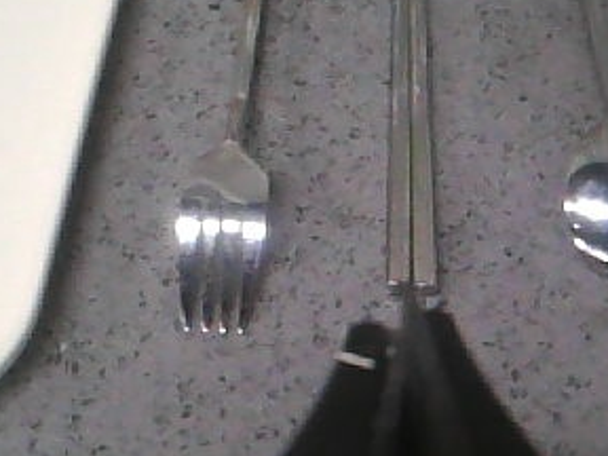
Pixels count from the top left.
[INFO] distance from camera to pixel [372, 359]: 103 millimeters
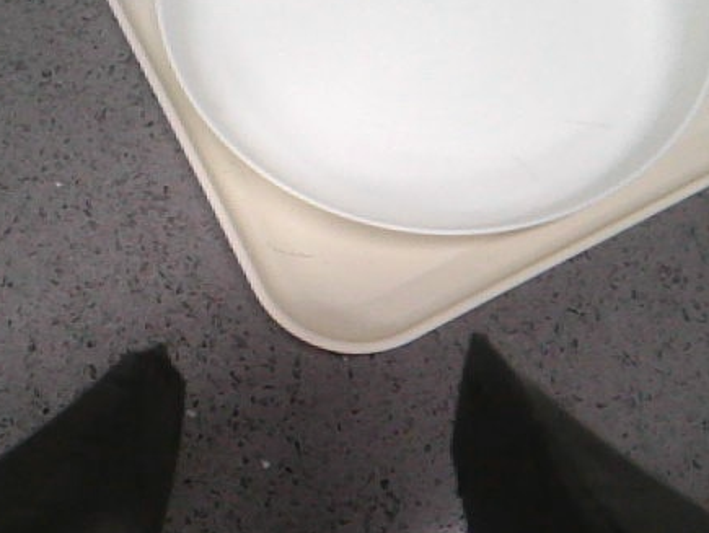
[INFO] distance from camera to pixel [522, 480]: 99 millimeters
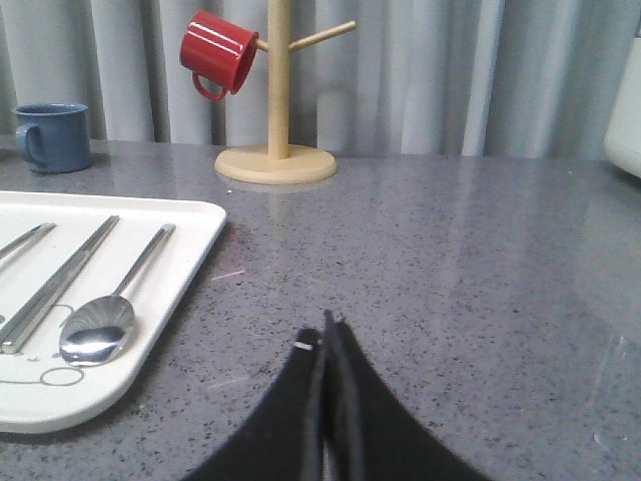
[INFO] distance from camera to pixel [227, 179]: 555 millimeters
